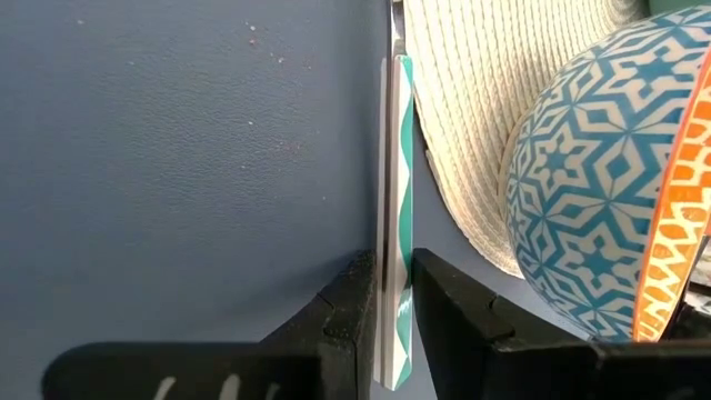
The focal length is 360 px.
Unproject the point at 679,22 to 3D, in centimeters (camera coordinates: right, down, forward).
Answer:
(8.7, -4.9, 9.7)

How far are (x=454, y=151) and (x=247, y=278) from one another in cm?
7.5

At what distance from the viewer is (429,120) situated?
0.10m

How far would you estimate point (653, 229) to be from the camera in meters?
0.09

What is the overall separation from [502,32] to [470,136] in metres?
0.04

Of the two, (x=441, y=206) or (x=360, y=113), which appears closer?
(x=360, y=113)

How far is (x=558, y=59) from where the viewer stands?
0.15 m

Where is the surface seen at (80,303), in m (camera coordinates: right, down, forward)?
(-0.048, 0.017, 0.062)

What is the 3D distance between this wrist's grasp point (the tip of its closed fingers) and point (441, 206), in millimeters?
28

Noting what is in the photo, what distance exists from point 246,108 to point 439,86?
59 millimetres

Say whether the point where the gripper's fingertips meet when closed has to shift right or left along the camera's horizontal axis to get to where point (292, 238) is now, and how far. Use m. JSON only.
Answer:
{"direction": "left", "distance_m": 0.026}

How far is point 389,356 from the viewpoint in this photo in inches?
3.99

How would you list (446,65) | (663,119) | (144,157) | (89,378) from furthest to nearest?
(446,65) > (663,119) > (144,157) > (89,378)

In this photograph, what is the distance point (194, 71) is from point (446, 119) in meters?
0.07

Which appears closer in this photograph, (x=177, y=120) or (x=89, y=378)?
(x=89, y=378)

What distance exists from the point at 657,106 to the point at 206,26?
10.2 cm

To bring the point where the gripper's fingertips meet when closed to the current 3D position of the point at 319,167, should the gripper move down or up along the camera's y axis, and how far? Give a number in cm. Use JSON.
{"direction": "up", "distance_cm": 2.8}

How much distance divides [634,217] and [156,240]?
0.11 meters

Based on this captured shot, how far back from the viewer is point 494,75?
0.12 metres

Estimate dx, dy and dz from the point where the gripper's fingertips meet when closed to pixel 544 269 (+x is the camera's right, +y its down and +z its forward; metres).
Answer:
(0.048, 0.002, 0.003)

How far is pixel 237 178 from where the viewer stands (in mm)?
74

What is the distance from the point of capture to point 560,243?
0.10m

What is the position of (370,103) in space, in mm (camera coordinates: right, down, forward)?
(3, -25, 91)

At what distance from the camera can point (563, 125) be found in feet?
0.34

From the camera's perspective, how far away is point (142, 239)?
66 mm

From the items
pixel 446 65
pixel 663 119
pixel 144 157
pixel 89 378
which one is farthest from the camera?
pixel 446 65

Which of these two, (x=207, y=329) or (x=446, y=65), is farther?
(x=446, y=65)
